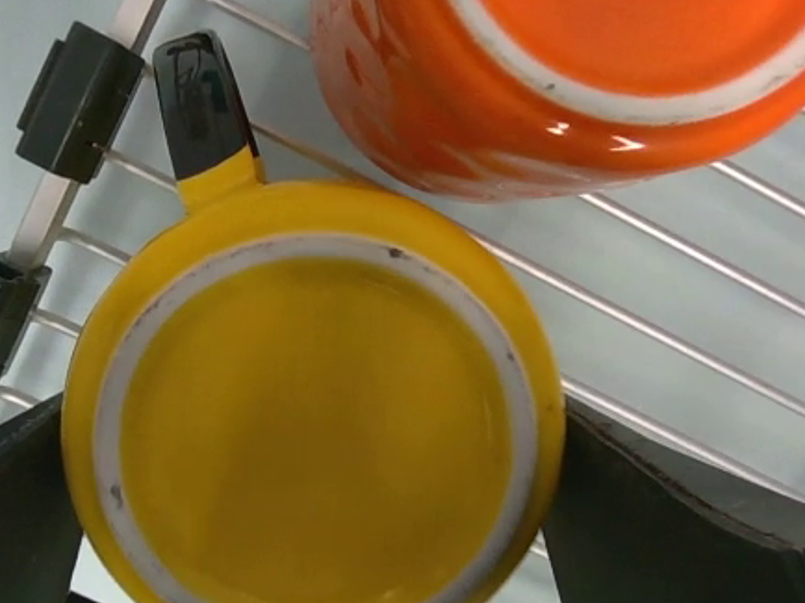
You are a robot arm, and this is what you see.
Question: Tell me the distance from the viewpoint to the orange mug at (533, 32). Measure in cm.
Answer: about 10.1 cm

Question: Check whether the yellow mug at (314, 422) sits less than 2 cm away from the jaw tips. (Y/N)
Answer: N

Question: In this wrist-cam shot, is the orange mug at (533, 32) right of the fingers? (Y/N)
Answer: Y

